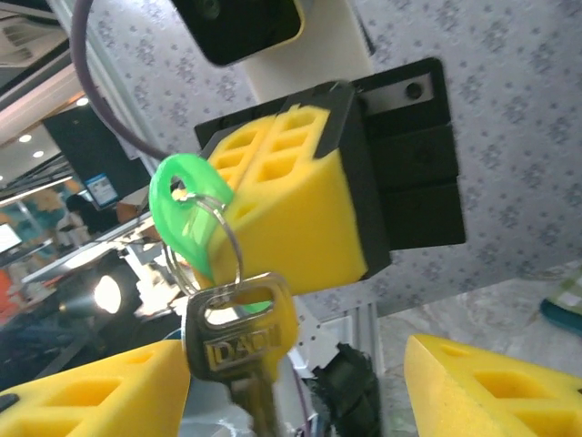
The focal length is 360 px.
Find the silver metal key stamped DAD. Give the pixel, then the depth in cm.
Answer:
[238,341], 7.2 cm

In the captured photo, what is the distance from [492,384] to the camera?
0.072 m

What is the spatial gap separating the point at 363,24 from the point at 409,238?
59.3 cm

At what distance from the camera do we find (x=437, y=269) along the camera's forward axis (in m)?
0.757

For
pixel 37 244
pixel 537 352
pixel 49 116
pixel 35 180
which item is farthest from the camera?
pixel 35 180

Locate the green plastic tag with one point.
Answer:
(186, 205)

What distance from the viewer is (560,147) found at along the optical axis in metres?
0.636

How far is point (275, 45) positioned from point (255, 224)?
0.081 metres

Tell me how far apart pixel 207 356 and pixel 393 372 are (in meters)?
0.613

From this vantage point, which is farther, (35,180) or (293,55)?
(35,180)

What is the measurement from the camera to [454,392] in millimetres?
67

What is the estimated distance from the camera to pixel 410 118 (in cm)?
13.3

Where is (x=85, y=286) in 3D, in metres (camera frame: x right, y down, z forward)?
(-0.643, 0.210, 1.099)

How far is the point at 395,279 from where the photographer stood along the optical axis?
2.562ft

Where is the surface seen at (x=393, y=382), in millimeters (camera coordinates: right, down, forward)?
(167, 271, 584)

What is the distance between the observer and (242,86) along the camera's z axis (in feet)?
2.240

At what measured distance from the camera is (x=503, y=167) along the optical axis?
663mm

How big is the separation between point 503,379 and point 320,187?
5.5cm

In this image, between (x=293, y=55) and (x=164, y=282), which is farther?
(x=164, y=282)
